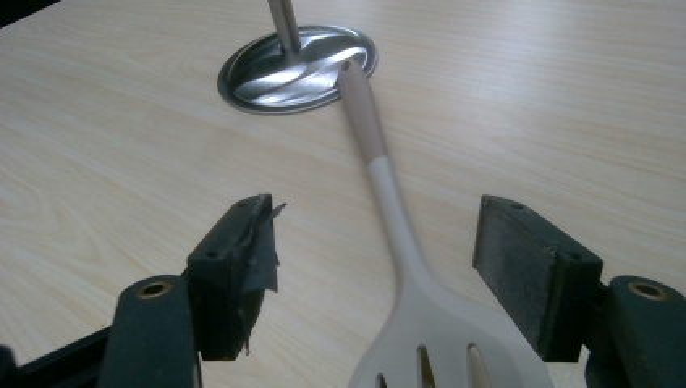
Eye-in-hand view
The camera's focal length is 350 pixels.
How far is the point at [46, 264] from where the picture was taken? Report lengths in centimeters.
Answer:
~22.0 centimetres.
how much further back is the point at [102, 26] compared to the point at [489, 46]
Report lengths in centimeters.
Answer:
~14.3 centimetres.
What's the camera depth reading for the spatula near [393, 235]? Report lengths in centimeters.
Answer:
~19.4 centimetres.
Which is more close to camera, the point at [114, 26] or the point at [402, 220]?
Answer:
The point at [402, 220].
